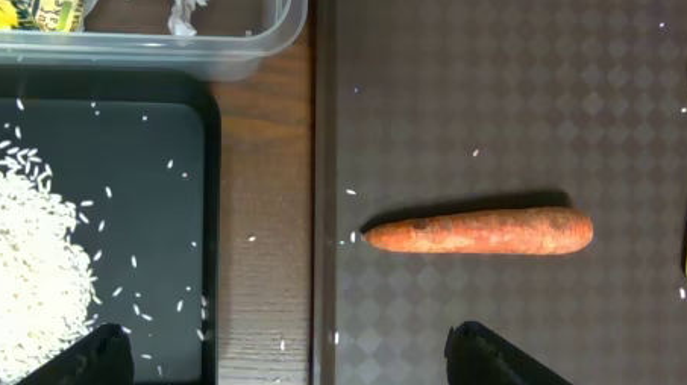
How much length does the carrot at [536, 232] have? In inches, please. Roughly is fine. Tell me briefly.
The longest side of the carrot at [536, 232] is approximately 5 in.
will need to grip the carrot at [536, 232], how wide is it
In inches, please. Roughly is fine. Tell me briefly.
Width-wise, the carrot at [536, 232] comes in at 1 in.
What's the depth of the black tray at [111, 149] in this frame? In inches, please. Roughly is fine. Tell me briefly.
The range from the camera to the black tray at [111, 149] is 11 in.
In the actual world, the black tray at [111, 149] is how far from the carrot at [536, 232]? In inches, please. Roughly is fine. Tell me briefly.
The straight-line distance between the black tray at [111, 149] and the carrot at [536, 232] is 9 in.
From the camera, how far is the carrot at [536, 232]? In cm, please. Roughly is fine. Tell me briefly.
The carrot at [536, 232] has a depth from the camera of 27 cm.
